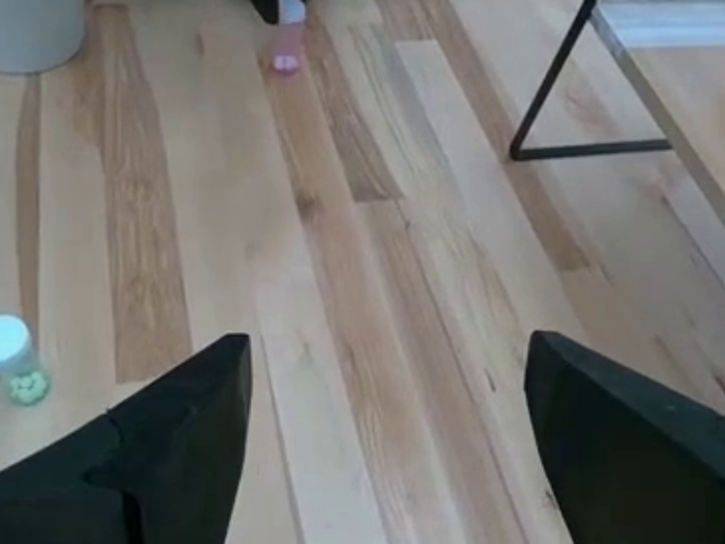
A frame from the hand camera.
From the viewpoint of this photo, point column 668, row 477 is 7.1 cm away.
The camera is separated from point column 616, row 206 by 52.7 cm.
The camera is separated from point column 510, row 429 by 40.4 cm.
Along the camera's viewing axis, point column 544, row 224 is 50.3 cm out.
Measured in 3D, the distance from point column 630, row 479 to point column 538, row 178 is 47.6 cm.
